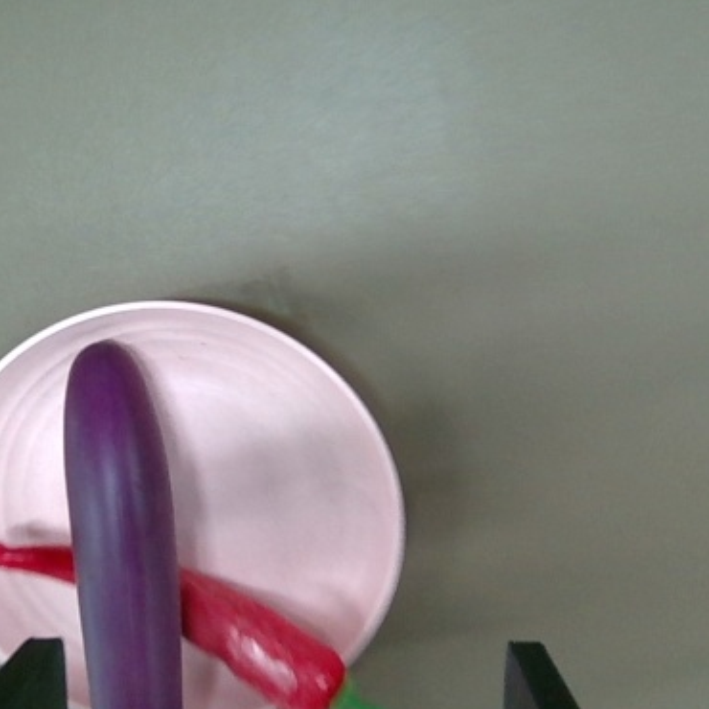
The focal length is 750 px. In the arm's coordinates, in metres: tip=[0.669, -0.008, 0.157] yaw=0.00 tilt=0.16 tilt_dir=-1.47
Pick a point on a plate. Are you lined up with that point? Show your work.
Plate: at (292, 464)
Where the gripper would land: (305, 429)
Error right in the picture ≈ -0.007 m
Error up in the picture ≈ -0.018 m
Picture right, in the arm's axes = (cos(yaw), sin(yaw)) = (cos(0.00), sin(0.00)) = (1.000, 0.000)
Picture up, in the arm's axes = (-sin(yaw), cos(yaw)) = (0.000, 1.000)
Move = error right × picture right + error up × picture up = -0.007 × (1.000, 0.000) + (-0.018) × (0.000, 1.000) = (-0.007, -0.018) m
New position = tip + move = (0.669, -0.008) + (-0.007, -0.018) = (0.662, -0.026) m
Distance to move = √((-0.007)² + (-0.018)²) = 0.019 m
Lined up (within 0.02 m)? 0.019 < 0.02, so yes
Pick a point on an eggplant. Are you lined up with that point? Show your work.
Eggplant: at (123, 543)
Where the gripper would land: (305, 429)
Error right in the picture ≈ -0.069 m
Error up in the picture ≈ -0.029 m
Picture right, in the arm's axes = (cos(yaw), sin(yaw)) = (cos(0.00), sin(0.00)) = (1.000, 0.000)
Picture up, in the arm's axes = (-sin(yaw), cos(yaw)) = (0.000, 1.000)
Move = error right × picture right + error up × picture up = -0.069 × (1.000, 0.000) + (-0.029) × (0.000, 1.000) = (-0.069, -0.029) m
New position = tip + move = (0.669, -0.008) + (-0.069, -0.029) = (0.600, -0.037) m
Distance to move = √((-0.069)² + (-0.029)²) = 0.075 m
Lined up (within 0.02 m)? 0.075 ≥ 0.02, so no
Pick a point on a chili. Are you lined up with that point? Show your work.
Chili: at (263, 644)
Where the gripper would land: (305, 429)
Error right in the picture ≈ -0.020 m
Error up in the picture ≈ -0.090 m
Picture right, in the arm's axes = (cos(yaw), sin(yaw)) = (cos(0.00), sin(0.00)) = (1.000, 0.000)
Picture up, in the arm's axes = (-sin(yaw), cos(yaw)) = (0.000, 1.000)
Move = error right × picture right + error up × picture up = -0.020 × (1.000, 0.000) + (-0.090) × (0.000, 1.000) = (-0.020, -0.090) m
New position = tip + move = (0.669, -0.008) + (-0.020, -0.090) = (0.649, -0.098) m
Distance to move = √((-0.020)² + (-0.090)²) = 0.092 m
Lined up (within 0.02 m)? 0.092 ≥ 0.02, so no
